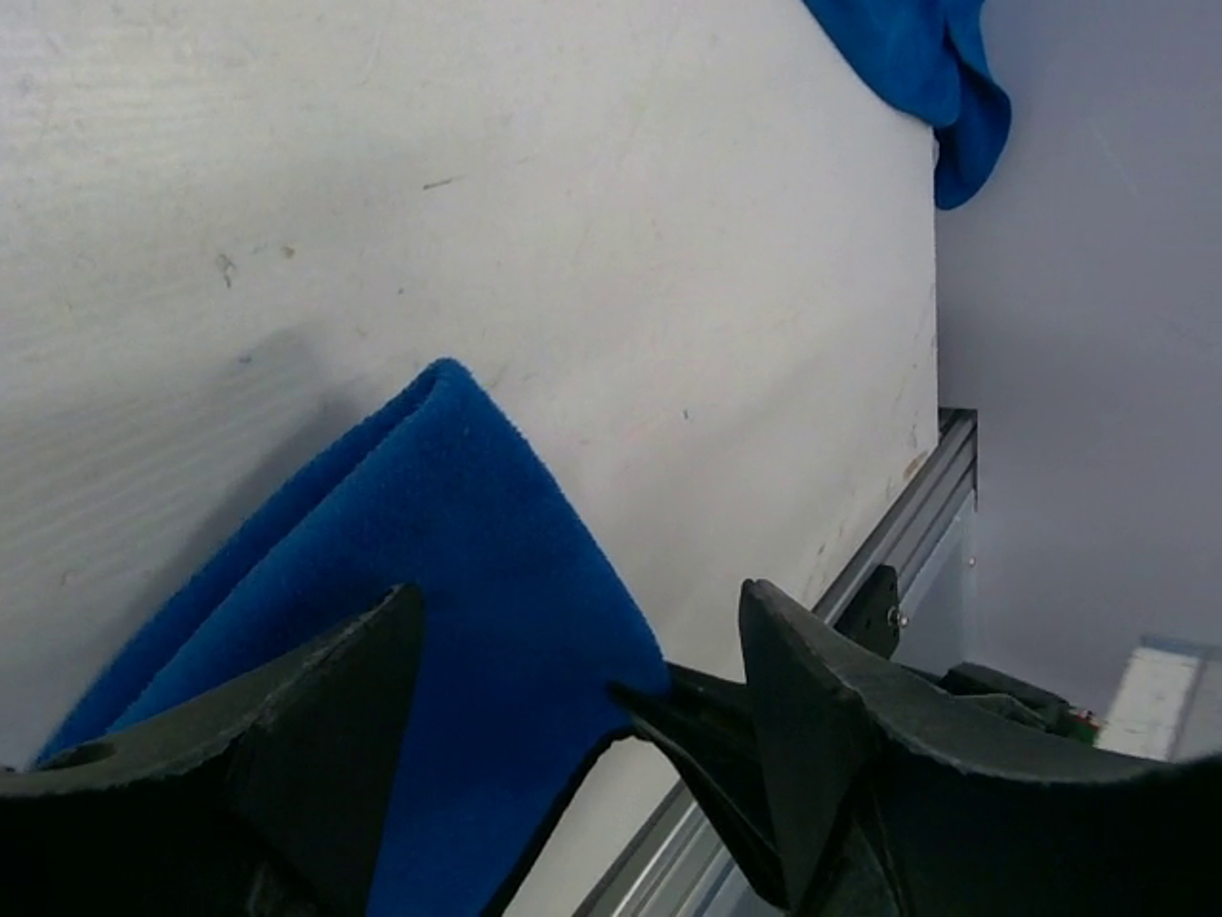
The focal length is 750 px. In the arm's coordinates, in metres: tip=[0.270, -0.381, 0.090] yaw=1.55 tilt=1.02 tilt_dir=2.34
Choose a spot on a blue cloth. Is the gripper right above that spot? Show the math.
Blue cloth: pixel (430, 497)
Where the gripper would land: (456, 547)
Gap right in the picture ~ -0.008 m
Gap up in the picture ~ 0.014 m
Picture right, in the arm's axes = (cos(yaw), sin(yaw)) = (cos(1.55), sin(1.55)) = (0.021, 1.000)
Picture up, in the arm's axes = (-sin(yaw), cos(yaw)) = (-1.000, 0.021)
Move = gap right * picture right + gap up * picture up = -0.008 * (0.021, 1.000) + 0.014 * (-1.000, 0.021) = (-0.014, -0.008) m
Goal = tip + move = (0.270, -0.381) + (-0.014, -0.008) = (0.256, -0.389) m
Length of the move = sqrt((-0.014)**2 + (-0.008)**2) = 0.016 m
Lined up (within 0.02 m)? 0.016 < 0.02, so yes
